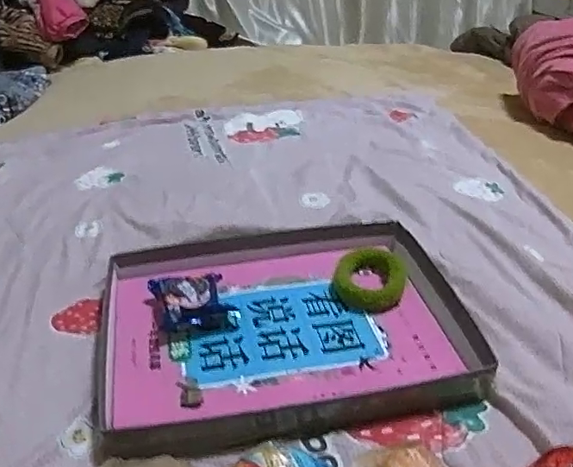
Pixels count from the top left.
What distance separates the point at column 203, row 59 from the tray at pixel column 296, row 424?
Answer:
approx. 52.2 inches
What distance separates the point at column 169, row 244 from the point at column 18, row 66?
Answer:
approx. 55.4 inches
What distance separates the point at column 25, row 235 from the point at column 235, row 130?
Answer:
approx. 16.2 inches
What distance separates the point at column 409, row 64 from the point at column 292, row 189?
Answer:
approx. 36.8 inches
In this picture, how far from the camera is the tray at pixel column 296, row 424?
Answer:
approx. 14.2 inches
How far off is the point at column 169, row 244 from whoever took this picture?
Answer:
approx. 22.3 inches
